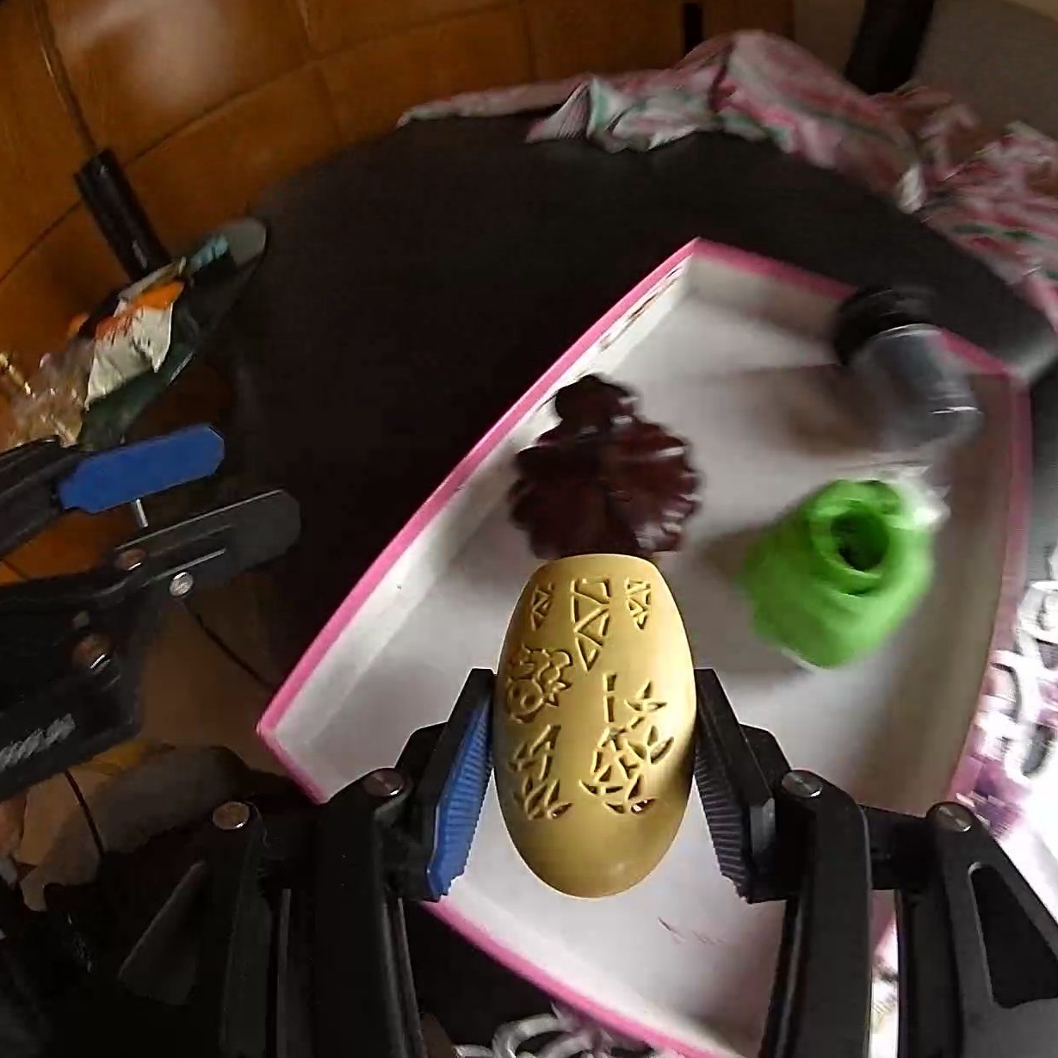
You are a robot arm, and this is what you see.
From the image, the width of the yellow carved egg located at (595, 723) is estimated at 4.0cm.
A string stretched from the yellow carved egg located at (595, 723) to the black cap located at (881, 315) would measure 19.2cm.
Of the black cap located at (881, 315) and the yellow carved egg located at (595, 723), nearest the camera position is the yellow carved egg.
